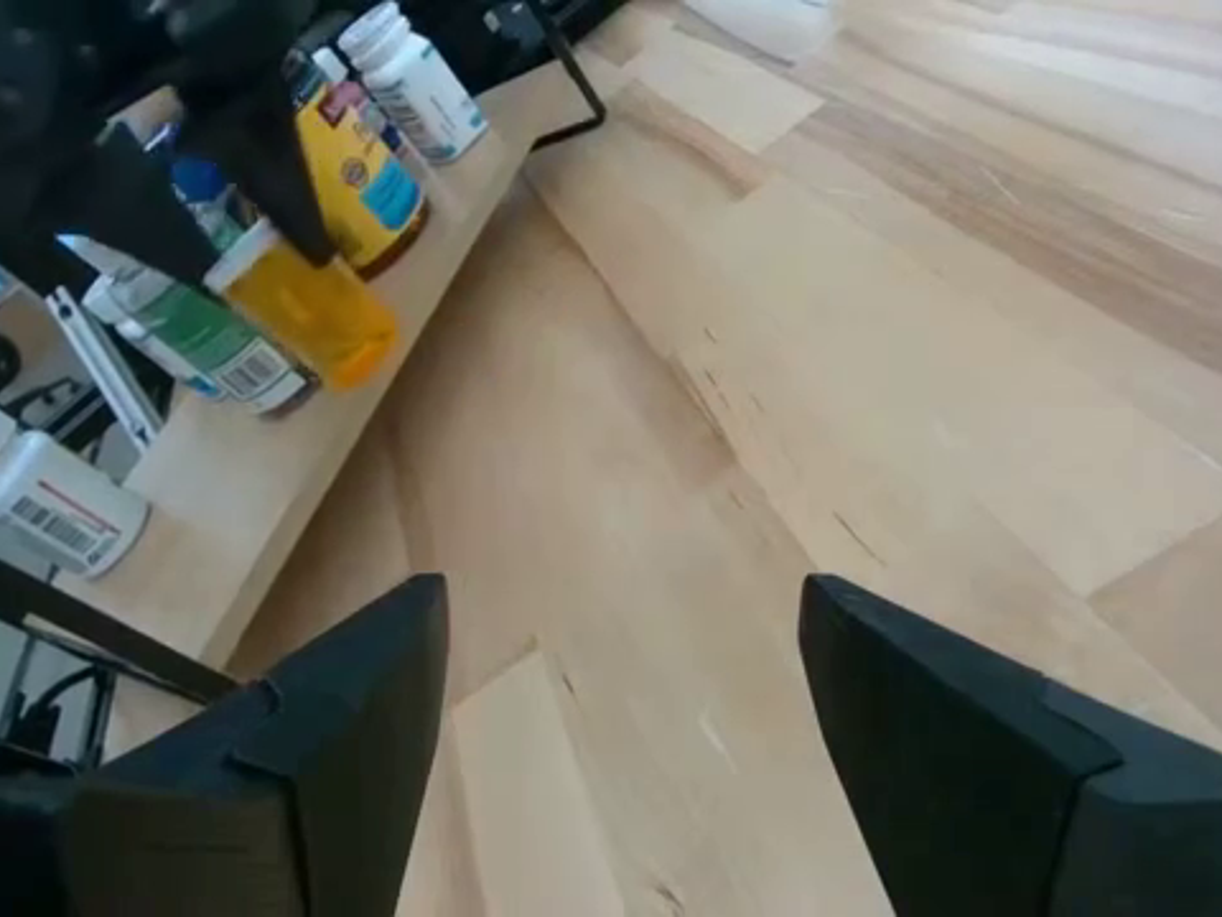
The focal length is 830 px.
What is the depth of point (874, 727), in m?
0.087
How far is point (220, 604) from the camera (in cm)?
33.5
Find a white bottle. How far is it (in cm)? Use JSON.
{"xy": [34, 492], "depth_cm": 38.6}
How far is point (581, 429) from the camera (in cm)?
34.5
